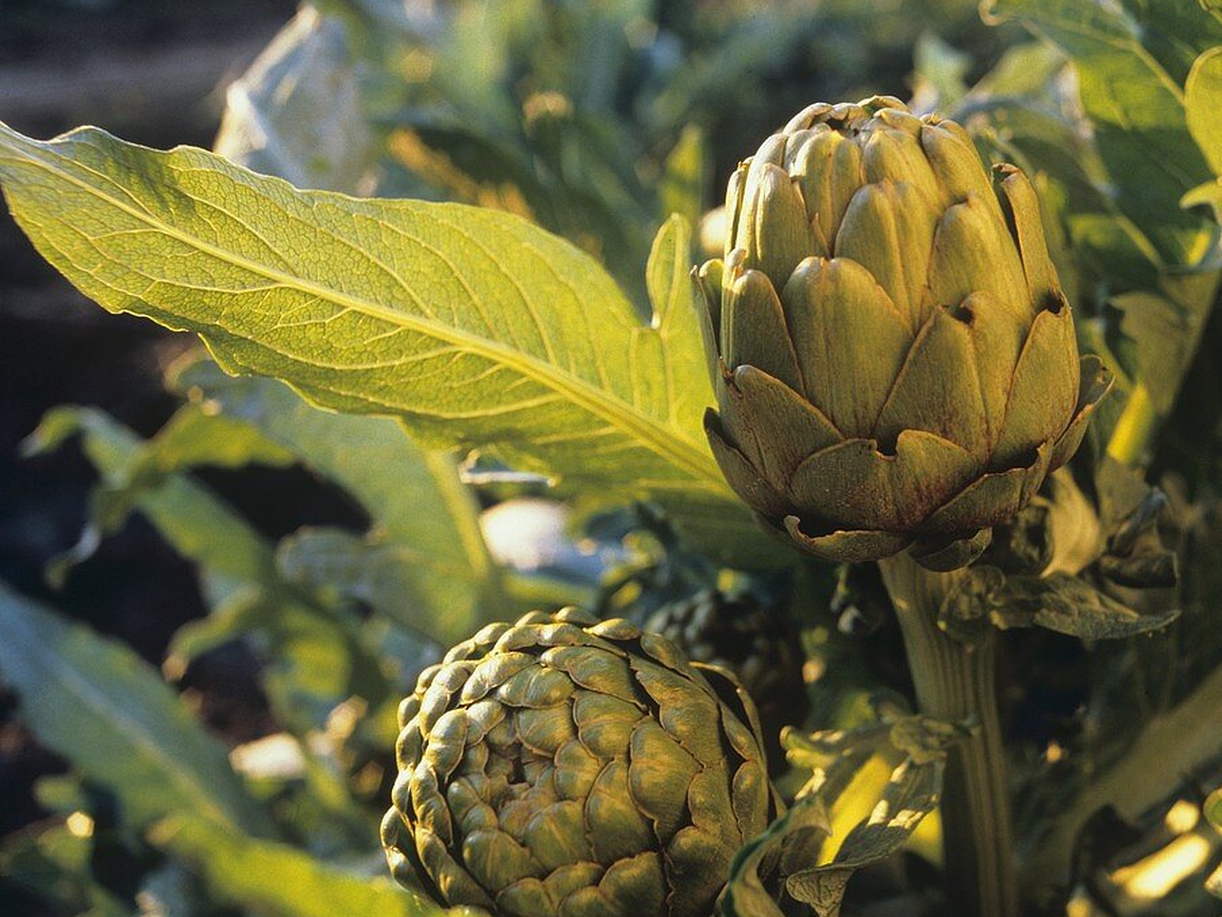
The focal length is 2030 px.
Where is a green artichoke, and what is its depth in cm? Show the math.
Position in the image: (887, 338)
Edges: (846, 107), (932, 567)
Size in the image = √((932 - 846)² + (567 - 107)²) = 468 px
Actual size ≈ 10.3 cm
Depth = focal length × actual size / size in the image = 2030 × 10.3 / 468 = 44.7 cm
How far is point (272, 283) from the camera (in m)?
0.497
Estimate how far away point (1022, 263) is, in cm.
45.5
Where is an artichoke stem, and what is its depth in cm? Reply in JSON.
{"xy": [964, 787], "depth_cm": 53.8}
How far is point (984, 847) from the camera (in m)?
0.543
